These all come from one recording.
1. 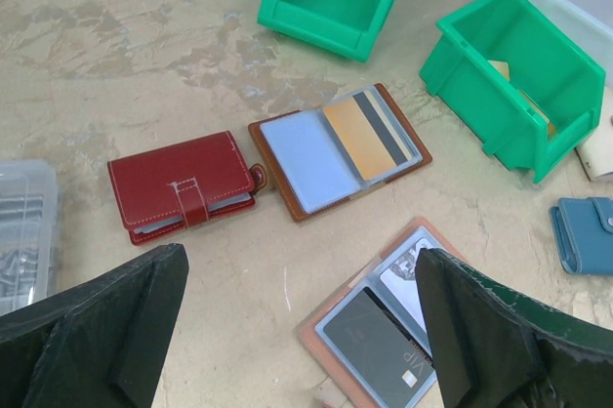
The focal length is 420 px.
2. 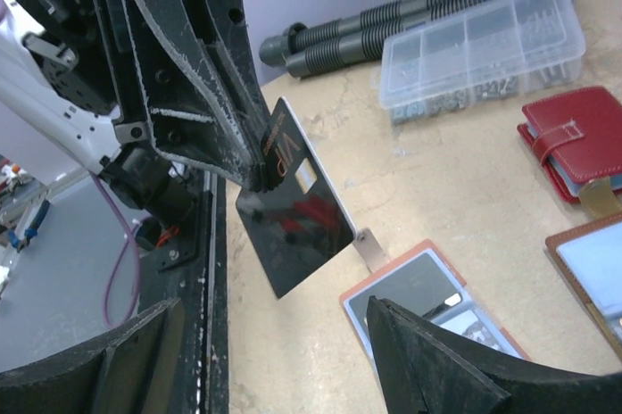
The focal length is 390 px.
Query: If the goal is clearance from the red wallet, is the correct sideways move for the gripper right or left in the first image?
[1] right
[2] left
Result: 1
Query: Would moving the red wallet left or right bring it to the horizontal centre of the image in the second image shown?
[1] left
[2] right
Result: 1
